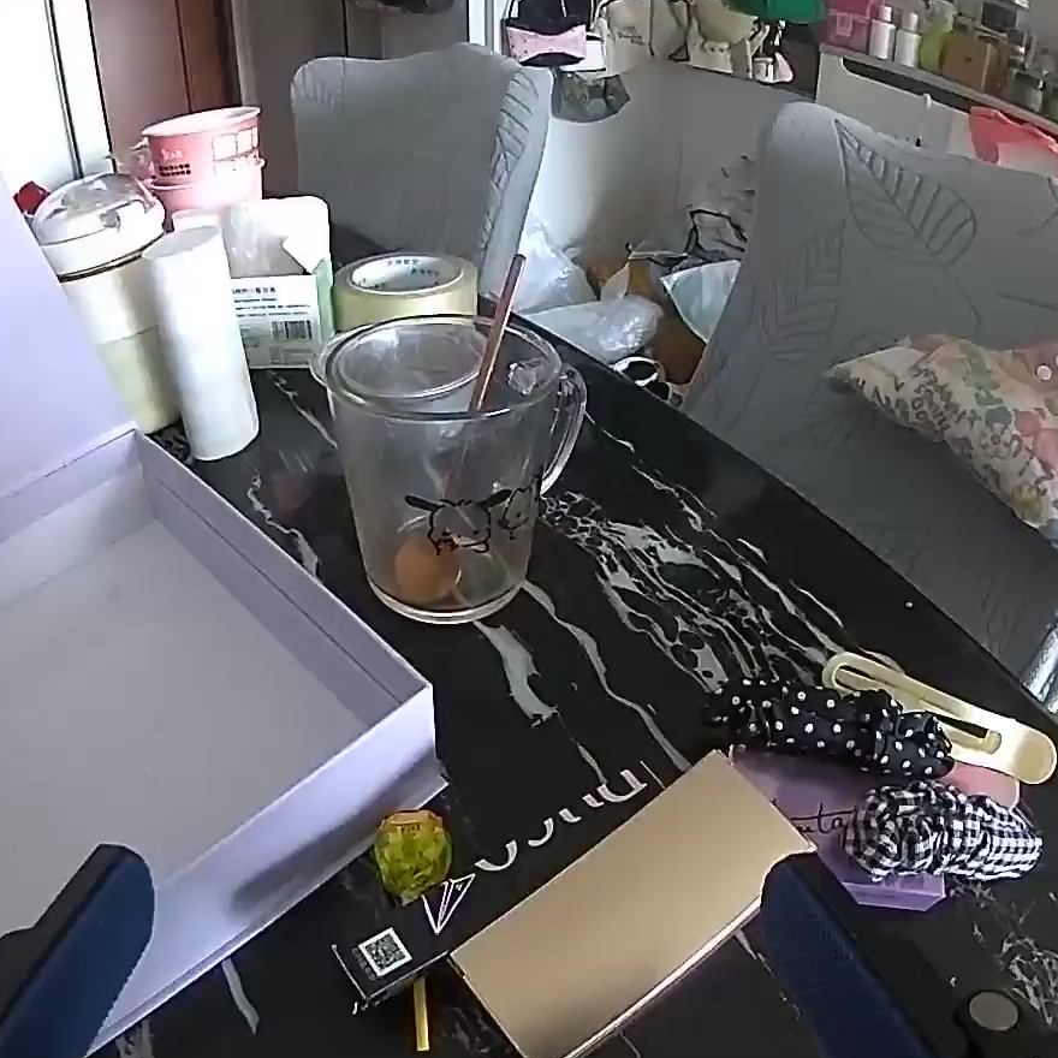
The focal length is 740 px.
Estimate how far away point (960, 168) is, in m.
0.383
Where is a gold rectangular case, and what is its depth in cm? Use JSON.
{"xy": [619, 913], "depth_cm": 18.8}
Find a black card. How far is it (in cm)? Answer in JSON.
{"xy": [415, 938], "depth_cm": 19.2}
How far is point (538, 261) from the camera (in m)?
1.905
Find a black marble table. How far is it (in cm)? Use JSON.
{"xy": [571, 571], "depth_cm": 34.1}
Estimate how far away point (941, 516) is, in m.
0.436
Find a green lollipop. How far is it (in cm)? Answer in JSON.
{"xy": [415, 848], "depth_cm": 22.4}
